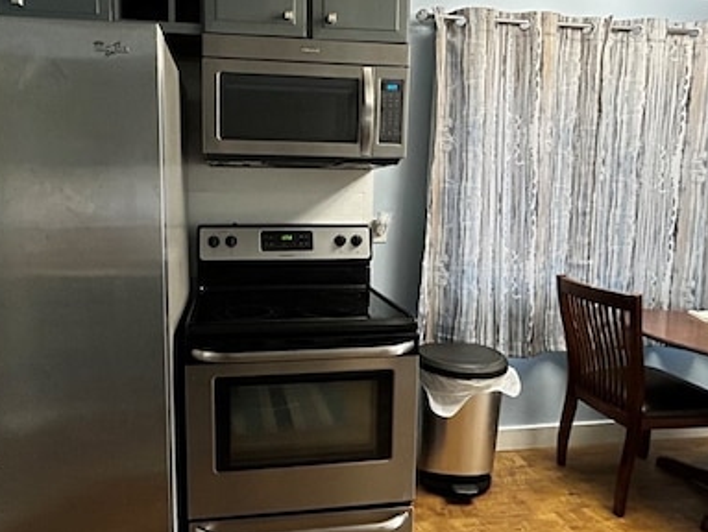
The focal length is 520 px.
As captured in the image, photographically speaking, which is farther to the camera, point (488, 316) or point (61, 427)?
point (488, 316)

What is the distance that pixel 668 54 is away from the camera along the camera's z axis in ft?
8.66

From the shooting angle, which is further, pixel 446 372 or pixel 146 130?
pixel 446 372

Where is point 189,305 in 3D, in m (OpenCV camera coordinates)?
(-0.65, 0.15, 1.97)

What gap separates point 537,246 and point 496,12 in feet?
3.63

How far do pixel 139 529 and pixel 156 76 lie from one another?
1.27 meters

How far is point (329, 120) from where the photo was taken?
1.88 metres

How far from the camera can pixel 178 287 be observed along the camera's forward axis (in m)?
1.67

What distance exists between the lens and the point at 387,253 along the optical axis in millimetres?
2553

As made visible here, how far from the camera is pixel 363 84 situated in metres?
1.88

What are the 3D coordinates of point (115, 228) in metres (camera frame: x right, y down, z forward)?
(-0.64, -0.10, 1.31)

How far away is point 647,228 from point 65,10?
2745 mm

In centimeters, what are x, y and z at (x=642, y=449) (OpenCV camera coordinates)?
(142, 91, 280)

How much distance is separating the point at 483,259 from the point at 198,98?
1500 millimetres

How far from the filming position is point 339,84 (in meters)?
1.87

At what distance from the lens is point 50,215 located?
4.13ft

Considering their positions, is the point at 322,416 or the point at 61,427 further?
the point at 322,416

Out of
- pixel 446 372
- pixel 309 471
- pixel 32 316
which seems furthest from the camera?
pixel 446 372

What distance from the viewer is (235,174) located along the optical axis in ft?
7.28

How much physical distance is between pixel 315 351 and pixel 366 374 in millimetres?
198

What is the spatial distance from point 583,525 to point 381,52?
202 cm

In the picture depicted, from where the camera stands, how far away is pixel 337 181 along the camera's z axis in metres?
2.34

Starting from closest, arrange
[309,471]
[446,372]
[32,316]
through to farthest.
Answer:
1. [32,316]
2. [309,471]
3. [446,372]
